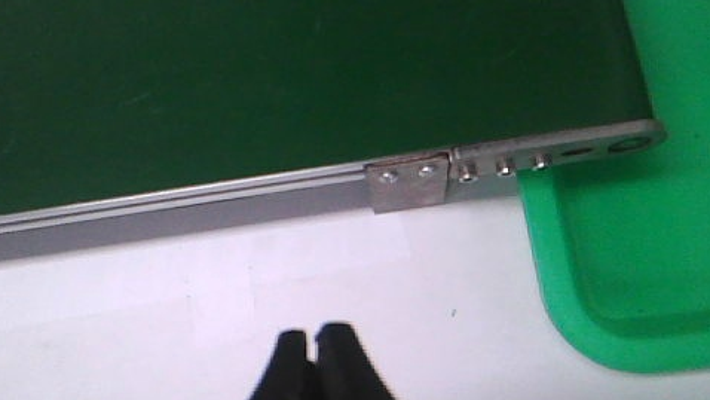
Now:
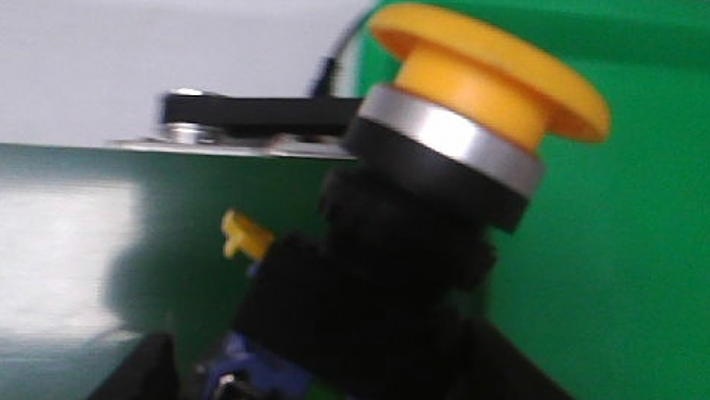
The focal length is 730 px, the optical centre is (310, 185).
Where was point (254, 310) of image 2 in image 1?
moved
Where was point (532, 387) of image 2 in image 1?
on the gripper
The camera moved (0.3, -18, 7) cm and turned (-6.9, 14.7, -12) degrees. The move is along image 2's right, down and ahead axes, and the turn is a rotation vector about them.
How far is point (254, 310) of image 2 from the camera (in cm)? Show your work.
In image 1: it moved, so can't triangulate
Depth by eye ≈ 10.7 cm
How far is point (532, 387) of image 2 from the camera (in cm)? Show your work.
In image 1: it moves with the camera, so can't triangulate
Depth by eye ≈ 9.1 cm
